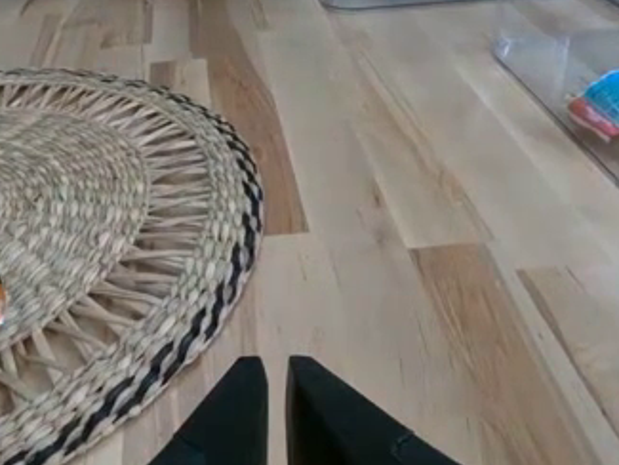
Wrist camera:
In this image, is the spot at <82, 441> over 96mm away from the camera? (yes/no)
yes

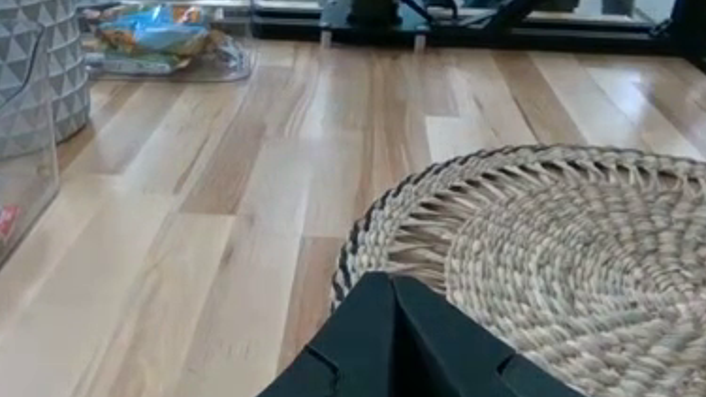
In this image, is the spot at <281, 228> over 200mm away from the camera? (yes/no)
yes

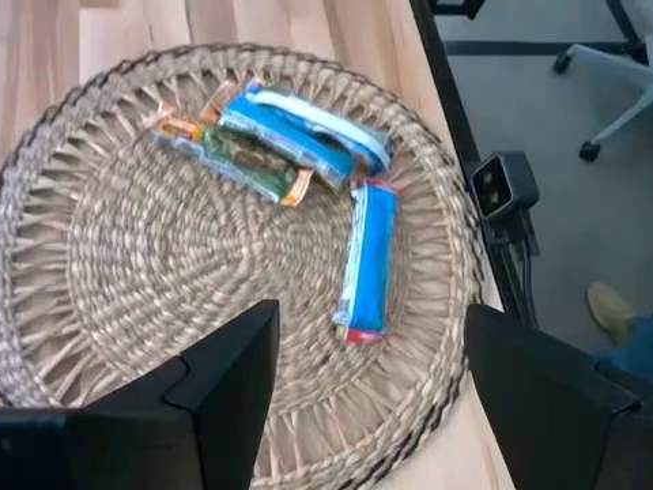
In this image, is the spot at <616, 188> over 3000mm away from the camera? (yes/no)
no

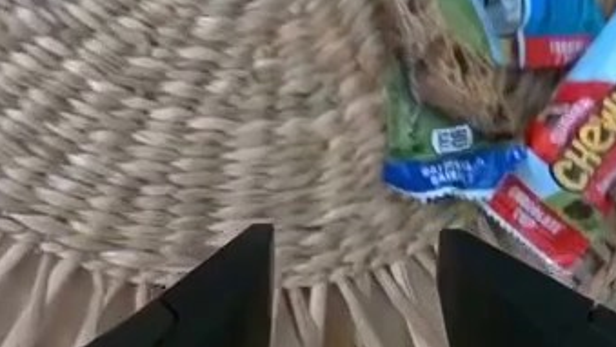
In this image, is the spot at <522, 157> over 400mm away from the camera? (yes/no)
no

